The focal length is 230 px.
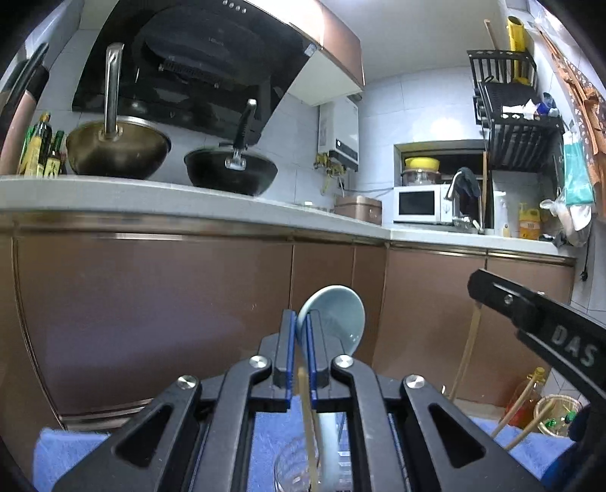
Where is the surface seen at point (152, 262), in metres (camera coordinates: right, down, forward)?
(-0.230, 0.011, 0.310)

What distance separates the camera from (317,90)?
3.777ft

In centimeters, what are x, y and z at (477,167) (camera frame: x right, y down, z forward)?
(124.4, -61.5, 119.3)

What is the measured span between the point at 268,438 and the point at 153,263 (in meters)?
0.31

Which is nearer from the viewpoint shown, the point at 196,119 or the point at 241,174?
the point at 241,174

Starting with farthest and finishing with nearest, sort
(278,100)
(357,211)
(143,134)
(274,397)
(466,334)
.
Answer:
(357,211)
(278,100)
(466,334)
(143,134)
(274,397)

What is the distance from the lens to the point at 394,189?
4.832ft

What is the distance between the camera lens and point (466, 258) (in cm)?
74.7

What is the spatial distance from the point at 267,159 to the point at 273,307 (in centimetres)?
44.2

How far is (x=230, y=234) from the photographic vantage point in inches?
16.34

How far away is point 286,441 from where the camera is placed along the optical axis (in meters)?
0.24

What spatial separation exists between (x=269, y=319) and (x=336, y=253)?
291 millimetres

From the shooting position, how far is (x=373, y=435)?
4.4 centimetres

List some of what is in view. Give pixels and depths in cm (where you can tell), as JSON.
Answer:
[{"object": "thin chopstick", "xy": [308, 424]}, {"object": "glass", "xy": [292, 469]}, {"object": "pale blue bowl", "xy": [333, 322], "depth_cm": 12.9}, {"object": "bin", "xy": [557, 414]}, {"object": "blue cloth", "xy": [68, 454]}, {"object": "cabinet doors", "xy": [152, 310], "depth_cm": 31.3}]

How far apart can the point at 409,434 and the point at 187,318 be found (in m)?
0.39

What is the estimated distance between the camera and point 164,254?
1.067ft

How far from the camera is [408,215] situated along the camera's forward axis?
1408 millimetres

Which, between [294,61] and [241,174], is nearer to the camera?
[241,174]
